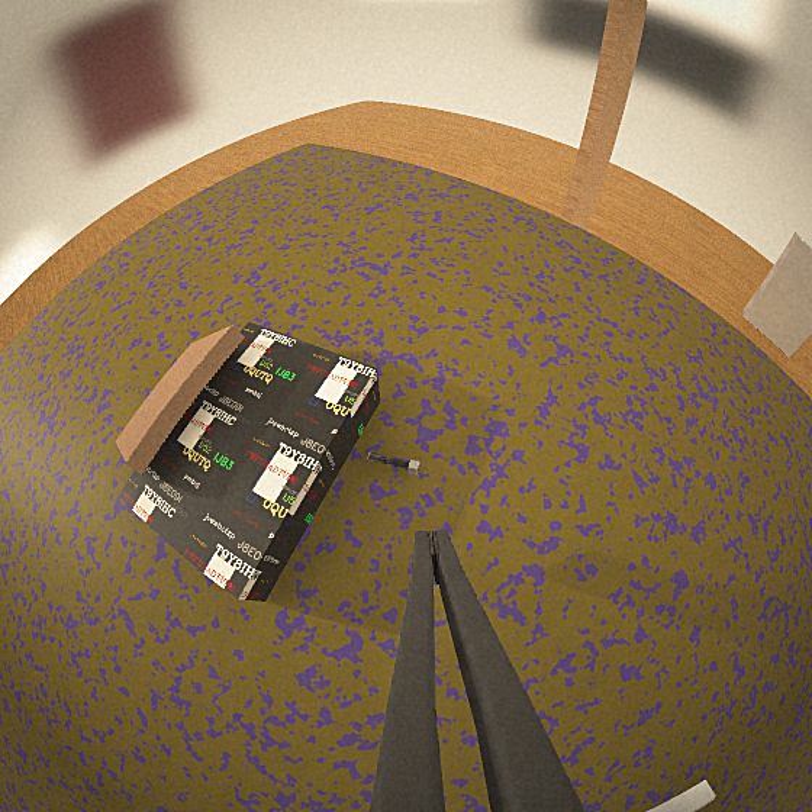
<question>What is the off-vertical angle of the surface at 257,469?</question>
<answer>90 degrees</answer>
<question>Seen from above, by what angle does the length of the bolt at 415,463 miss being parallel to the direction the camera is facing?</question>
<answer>75 degrees</answer>
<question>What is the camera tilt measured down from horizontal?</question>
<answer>59 degrees</answer>
